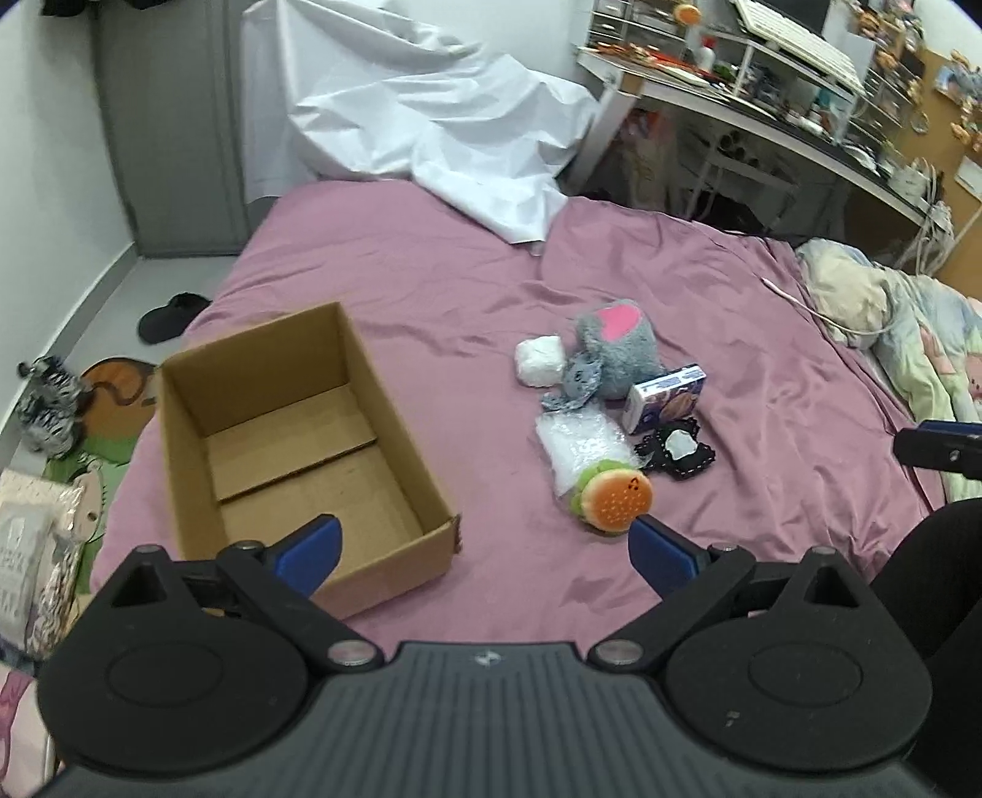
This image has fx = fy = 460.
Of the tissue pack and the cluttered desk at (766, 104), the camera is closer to the tissue pack.
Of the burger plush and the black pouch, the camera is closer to the burger plush.
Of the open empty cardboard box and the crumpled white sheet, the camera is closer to the open empty cardboard box.
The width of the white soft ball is 0.046 meters.
